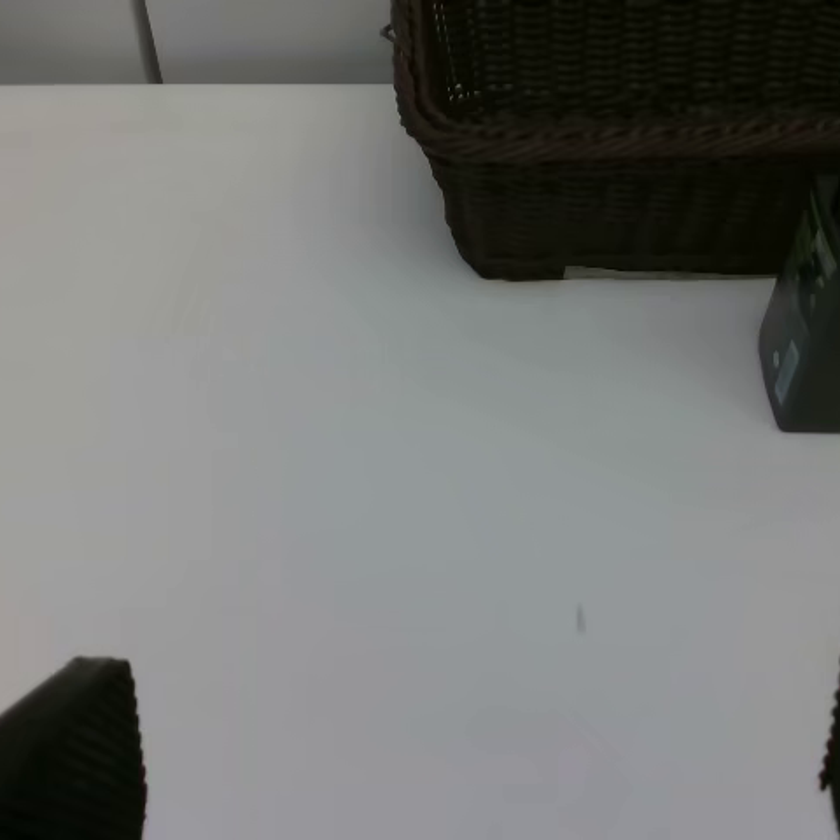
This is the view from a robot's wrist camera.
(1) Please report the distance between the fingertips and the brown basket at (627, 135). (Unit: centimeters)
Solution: ~37.3cm
